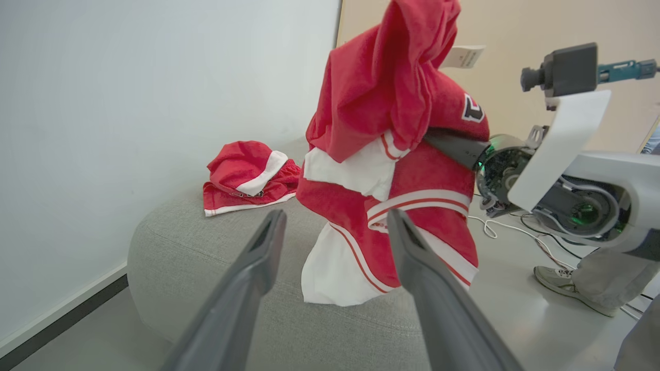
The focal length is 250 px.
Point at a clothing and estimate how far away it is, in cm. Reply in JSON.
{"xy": [255, 173], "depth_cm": 43.2}
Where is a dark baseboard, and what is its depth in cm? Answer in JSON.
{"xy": [117, 286], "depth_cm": 63.1}
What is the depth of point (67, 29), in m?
0.401
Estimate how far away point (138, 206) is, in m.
0.635
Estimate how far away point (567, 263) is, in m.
1.035
